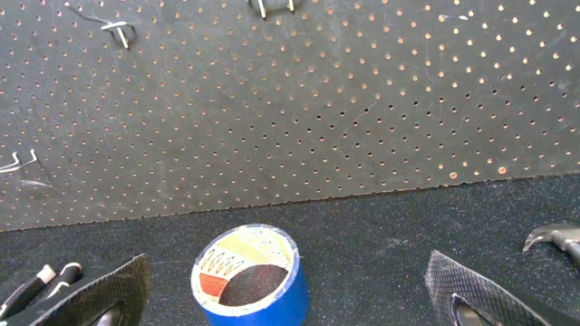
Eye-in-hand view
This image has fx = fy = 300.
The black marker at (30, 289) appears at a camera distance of thirteen inches.
